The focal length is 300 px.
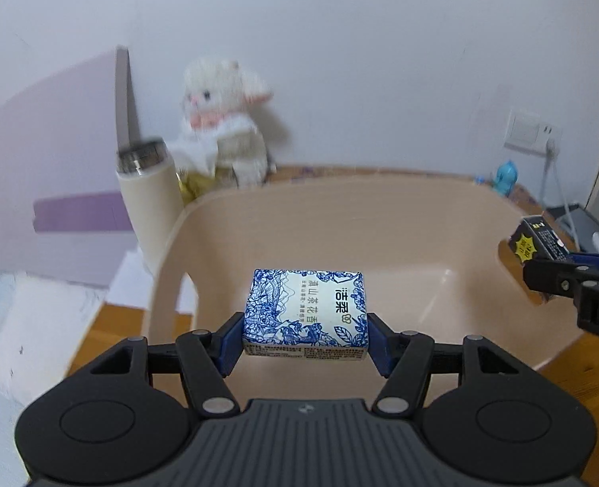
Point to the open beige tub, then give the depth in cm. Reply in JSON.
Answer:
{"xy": [385, 183], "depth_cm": 25.0}

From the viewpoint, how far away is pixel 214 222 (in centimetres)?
24.4

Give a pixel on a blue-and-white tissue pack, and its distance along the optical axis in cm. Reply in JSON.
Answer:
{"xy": [306, 313], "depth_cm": 14.6}

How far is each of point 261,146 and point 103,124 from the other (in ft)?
1.083

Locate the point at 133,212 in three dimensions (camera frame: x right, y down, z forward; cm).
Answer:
(-17.6, -3.3, 28.0)

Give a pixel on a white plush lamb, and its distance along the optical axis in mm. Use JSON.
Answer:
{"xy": [222, 119], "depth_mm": 424}

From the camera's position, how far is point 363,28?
0.414 metres

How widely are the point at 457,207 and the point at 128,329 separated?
364mm

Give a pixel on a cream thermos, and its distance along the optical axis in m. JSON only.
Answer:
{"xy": [150, 187], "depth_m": 0.265}

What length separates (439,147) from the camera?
21.30 inches

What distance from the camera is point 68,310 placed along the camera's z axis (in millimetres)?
587

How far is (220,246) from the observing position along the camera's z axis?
257mm

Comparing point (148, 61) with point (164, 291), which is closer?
point (164, 291)

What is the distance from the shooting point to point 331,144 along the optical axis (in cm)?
56.0

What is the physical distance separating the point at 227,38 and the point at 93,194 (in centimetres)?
41.9

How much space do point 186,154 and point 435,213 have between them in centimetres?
32.3

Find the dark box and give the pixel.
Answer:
(535,241)

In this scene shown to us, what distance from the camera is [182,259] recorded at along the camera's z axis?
20.7cm

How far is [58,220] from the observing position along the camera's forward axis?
1.835 feet

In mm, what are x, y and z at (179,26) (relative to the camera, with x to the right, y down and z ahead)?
(-226, -406, 415)

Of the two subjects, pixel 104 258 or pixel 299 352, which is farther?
pixel 104 258

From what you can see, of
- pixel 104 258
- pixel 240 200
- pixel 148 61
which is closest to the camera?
pixel 240 200
